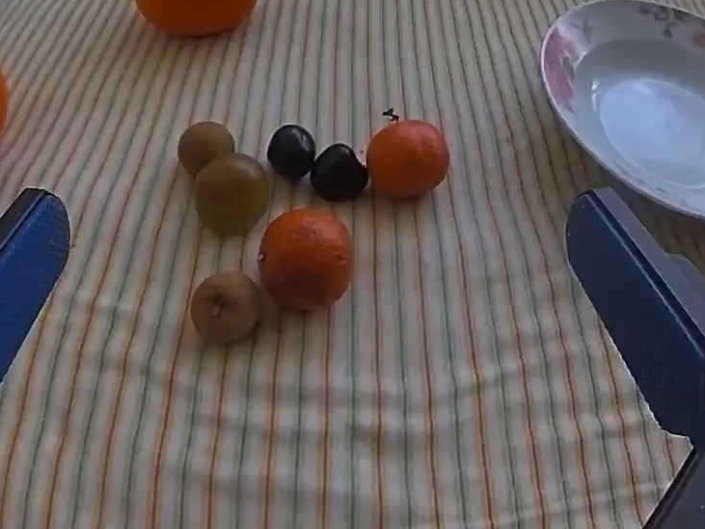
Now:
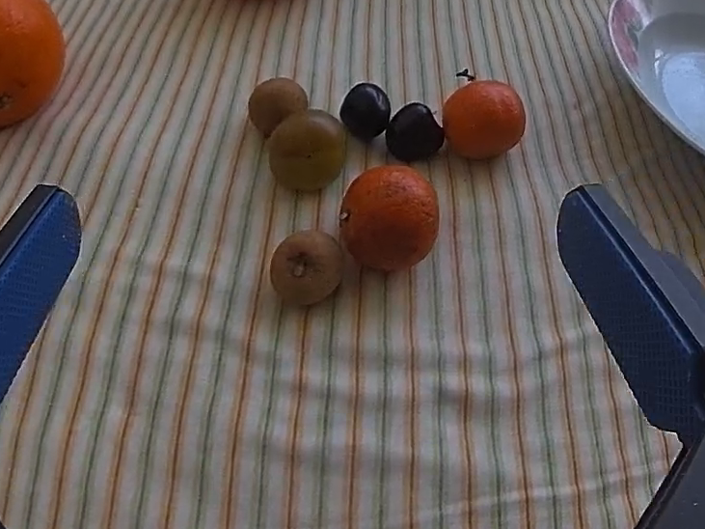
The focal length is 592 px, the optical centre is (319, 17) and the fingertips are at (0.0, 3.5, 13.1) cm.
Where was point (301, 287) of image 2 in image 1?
[220, 326]
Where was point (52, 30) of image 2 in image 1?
out of view
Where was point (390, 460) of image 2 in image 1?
[303, 491]
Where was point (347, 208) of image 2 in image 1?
[263, 251]
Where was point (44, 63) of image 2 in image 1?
out of view
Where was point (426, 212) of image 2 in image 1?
[338, 256]
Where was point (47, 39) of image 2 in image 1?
out of view
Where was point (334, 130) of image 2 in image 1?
[255, 174]
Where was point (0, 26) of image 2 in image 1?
out of view
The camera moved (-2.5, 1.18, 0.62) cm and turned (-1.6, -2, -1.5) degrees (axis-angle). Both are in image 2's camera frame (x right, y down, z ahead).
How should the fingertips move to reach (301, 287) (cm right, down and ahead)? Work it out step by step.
Same point in image 1: (220, 326)
Lens distortion: too large to triangulate
Depth by eye ≈ 17.9 cm
Right of the camera ≈ -0.6 cm
Down from the camera ≈ 8.8 cm
From the fingertips = (right, down, depth) − fingertips = (-0.6, 8.8, 17.9) − (0.0, 3.5, 13.1) = (-0.6, 5.3, 4.8) cm
Would the fingertips close on that exact spot? no
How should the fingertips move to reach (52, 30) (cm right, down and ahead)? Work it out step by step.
Same point in image 1: out of view, so can't triangulate
Depth by eye ≈ 24.5 cm
Right of the camera ≈ -11.9 cm
Down from the camera ≈ 0.6 cm
From the fingertips = (right, down, depth) − fingertips = (-11.9, 0.6, 24.5) − (0.0, 3.5, 13.1) = (-11.9, -2.9, 11.4) cm
Would the fingertips close on that exact spot? no
